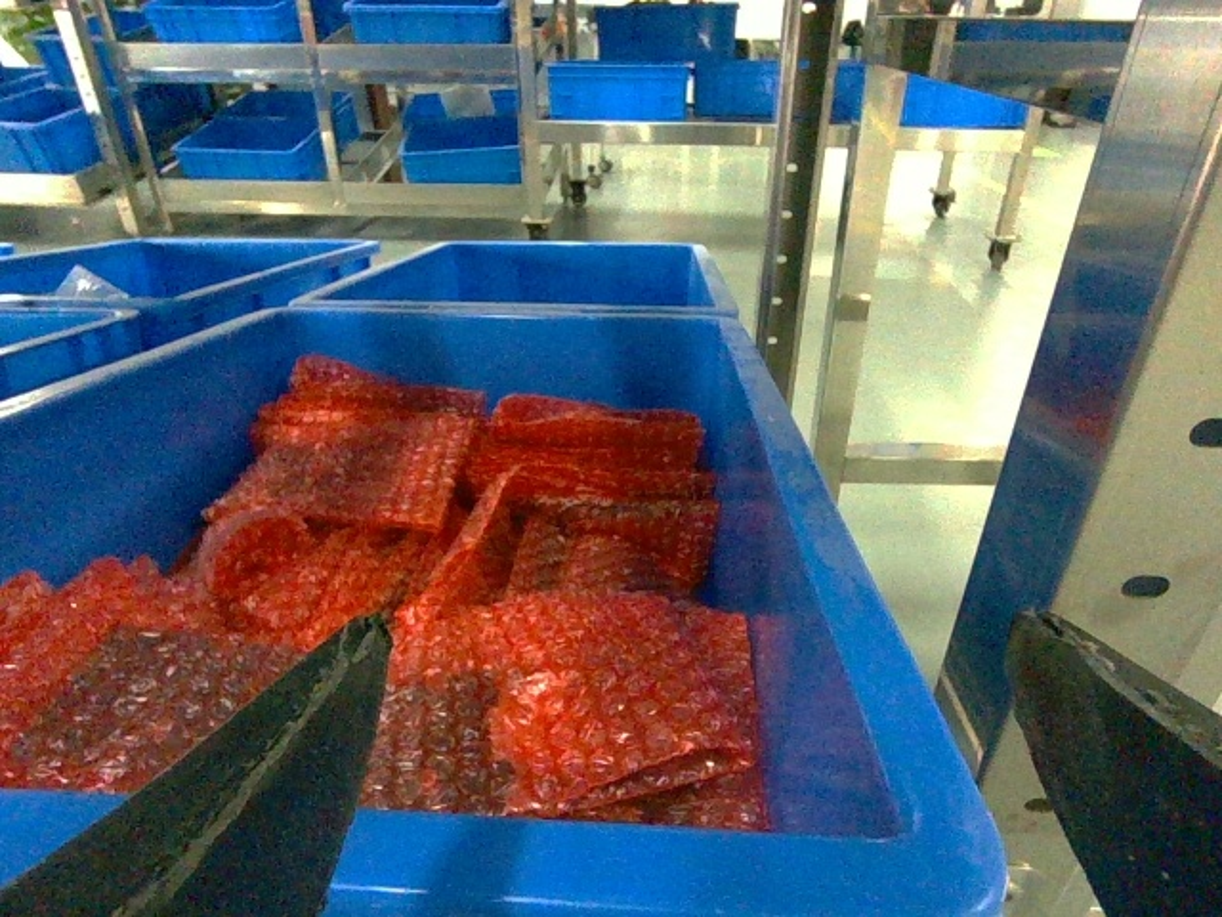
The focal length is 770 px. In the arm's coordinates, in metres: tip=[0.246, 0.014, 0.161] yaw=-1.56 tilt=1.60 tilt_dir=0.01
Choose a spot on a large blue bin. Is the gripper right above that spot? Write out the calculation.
Large blue bin: pixel (884, 830)
Going straight down, the gripper lands at: (674, 865)
Offset right in the picture ≈ 0.039 m
Offset up in the picture ≈ 0.013 m
Picture right, in the arm's axes = (cos(yaw), sin(yaw)) = (cos(-1.56), sin(-1.56)) = (0.011, -1.000)
Picture up, in the arm's axes = (-sin(yaw), cos(yaw)) = (1.000, 0.011)
Move = offset right × picture right + offset up × picture up = 0.039 × (0.011, -1.000) + 0.013 × (1.000, 0.011) = (0.013, -0.039) m
New position = tip + move = (0.246, 0.014) + (0.013, -0.039) = (0.259, -0.025) m
Length of the move = √(0.013² + (-0.039)²) = 0.041 m
Lined up (within 0.02 m)? 0.041 ≥ 0.02, so no
